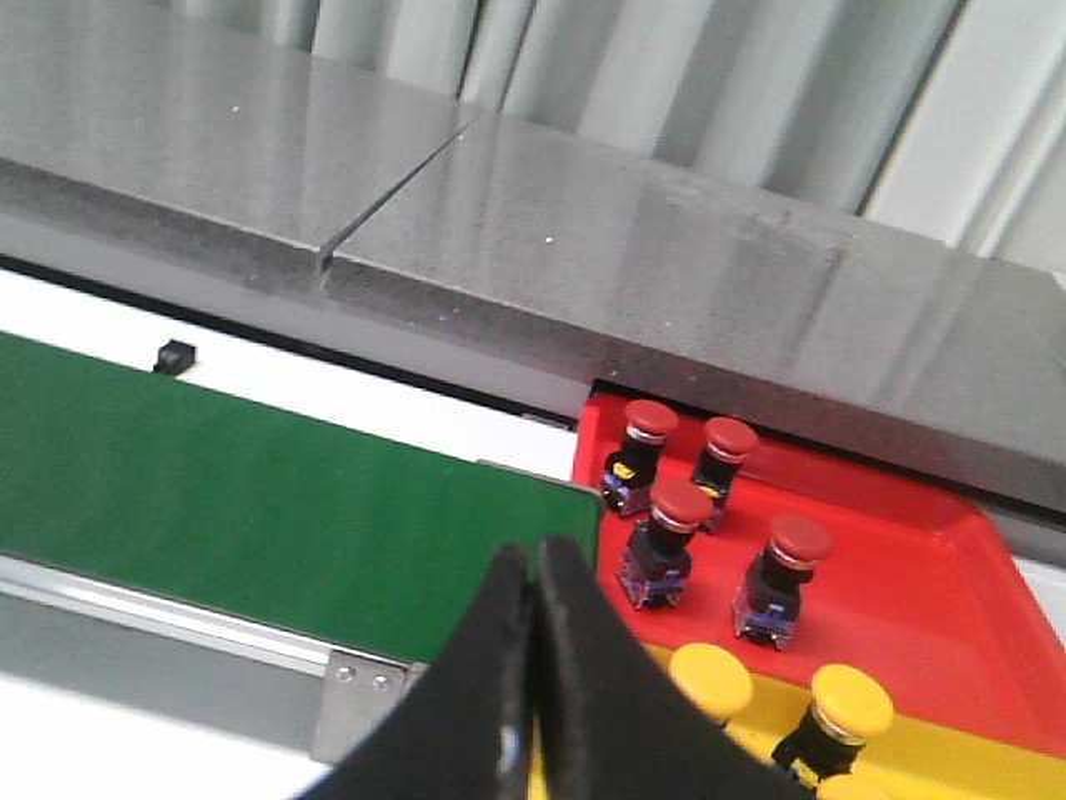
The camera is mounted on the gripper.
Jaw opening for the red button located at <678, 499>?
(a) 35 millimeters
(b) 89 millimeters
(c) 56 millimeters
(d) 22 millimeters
a
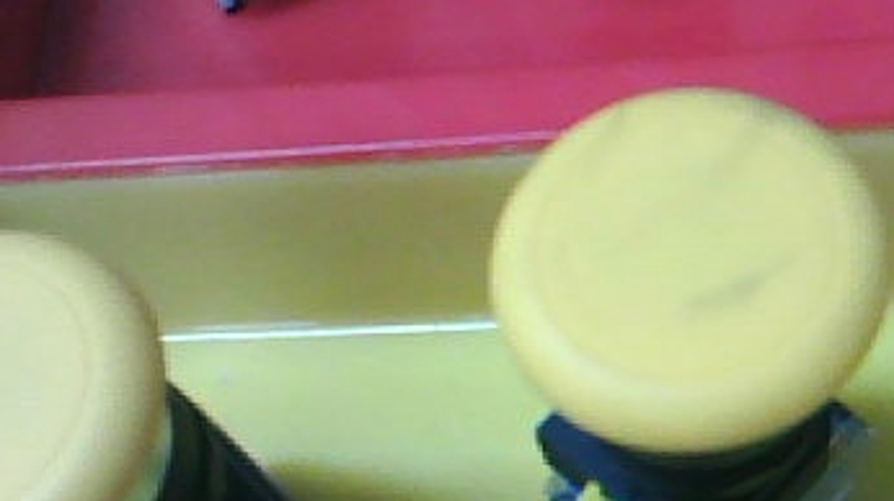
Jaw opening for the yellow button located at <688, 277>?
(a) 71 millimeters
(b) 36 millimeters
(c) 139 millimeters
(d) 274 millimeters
b
